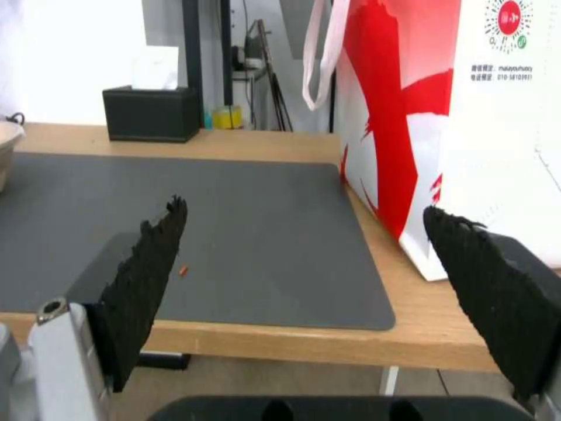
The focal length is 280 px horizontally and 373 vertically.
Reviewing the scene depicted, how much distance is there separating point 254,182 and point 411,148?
0.937 ft

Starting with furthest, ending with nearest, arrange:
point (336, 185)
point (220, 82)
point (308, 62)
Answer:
point (220, 82) > point (336, 185) > point (308, 62)

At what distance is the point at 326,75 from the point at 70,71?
0.867 metres

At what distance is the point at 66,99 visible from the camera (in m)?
0.848

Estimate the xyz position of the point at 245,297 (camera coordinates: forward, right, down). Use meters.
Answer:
(0.276, -0.036, 0.063)

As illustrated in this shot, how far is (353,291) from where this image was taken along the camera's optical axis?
285 mm

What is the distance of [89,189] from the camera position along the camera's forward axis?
47.0 centimetres

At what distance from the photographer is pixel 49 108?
2.815 feet

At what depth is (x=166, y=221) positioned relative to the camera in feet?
0.333

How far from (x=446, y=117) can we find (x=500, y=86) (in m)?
0.051

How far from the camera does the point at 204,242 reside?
0.349 metres

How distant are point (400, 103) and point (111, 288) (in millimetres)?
287

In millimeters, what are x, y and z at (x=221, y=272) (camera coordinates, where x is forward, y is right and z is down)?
(305, -66, 49)

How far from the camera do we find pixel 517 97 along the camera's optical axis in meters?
0.254

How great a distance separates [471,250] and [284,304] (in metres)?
0.196

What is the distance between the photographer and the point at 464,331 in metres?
0.250

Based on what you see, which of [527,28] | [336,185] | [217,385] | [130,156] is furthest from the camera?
[217,385]

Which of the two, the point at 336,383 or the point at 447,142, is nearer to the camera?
the point at 447,142

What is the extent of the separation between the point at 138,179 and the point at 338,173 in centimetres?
36.9

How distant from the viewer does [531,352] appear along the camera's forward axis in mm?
73

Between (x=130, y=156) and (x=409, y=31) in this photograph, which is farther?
(x=130, y=156)

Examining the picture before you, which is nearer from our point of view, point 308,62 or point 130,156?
point 308,62

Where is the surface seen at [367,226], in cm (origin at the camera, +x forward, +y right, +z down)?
(38.8, 11.7, 1.6)
